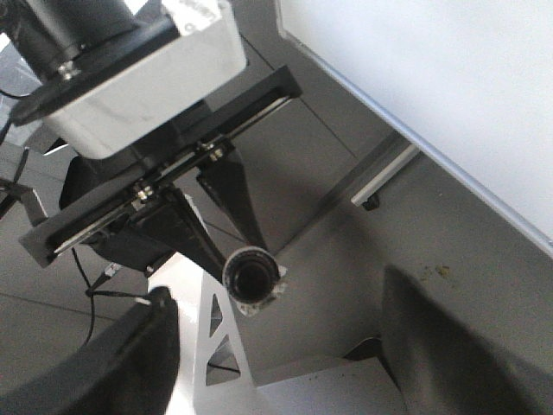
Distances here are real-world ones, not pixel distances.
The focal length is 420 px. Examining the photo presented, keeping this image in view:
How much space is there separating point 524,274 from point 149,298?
1059mm

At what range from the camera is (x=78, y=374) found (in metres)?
0.072

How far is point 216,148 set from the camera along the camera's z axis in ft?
0.683

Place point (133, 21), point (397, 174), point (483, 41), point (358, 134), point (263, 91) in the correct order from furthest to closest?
point (397, 174) → point (358, 134) → point (483, 41) → point (263, 91) → point (133, 21)

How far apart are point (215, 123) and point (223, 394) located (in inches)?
19.16

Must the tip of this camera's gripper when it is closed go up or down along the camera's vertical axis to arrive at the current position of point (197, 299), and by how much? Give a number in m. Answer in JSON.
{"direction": "down", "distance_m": 0.095}

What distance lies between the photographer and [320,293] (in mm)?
1242

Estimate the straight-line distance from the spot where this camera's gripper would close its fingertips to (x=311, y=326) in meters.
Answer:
1.156

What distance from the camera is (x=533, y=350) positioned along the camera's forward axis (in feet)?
2.951

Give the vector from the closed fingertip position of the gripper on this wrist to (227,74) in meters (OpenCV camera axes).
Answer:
(-0.019, -0.074, 0.030)

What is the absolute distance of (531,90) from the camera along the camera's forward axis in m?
0.341

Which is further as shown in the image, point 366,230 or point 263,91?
point 366,230

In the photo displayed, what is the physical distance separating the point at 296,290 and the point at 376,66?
88.0cm

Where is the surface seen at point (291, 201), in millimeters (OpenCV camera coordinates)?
(52, 12, 1241)

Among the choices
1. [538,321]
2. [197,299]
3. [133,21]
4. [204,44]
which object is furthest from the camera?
[538,321]

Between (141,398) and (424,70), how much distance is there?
1.461ft

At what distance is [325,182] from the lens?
1.234 meters

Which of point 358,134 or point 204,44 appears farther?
point 358,134

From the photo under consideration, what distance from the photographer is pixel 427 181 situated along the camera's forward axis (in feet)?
3.926

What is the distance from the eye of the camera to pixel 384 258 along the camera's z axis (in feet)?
3.855

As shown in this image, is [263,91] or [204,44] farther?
[263,91]

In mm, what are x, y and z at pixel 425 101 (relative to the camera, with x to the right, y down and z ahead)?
(167, -106, 472)

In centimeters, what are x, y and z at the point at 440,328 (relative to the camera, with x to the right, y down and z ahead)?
(3.3, 2.6, 8.5)

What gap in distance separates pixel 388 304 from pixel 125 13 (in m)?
0.167

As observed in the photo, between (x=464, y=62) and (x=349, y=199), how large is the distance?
88.3cm

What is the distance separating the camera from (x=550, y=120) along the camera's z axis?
335mm

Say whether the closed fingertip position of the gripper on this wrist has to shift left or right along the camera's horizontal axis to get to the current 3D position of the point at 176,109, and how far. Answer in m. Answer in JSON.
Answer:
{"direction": "left", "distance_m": 0.036}
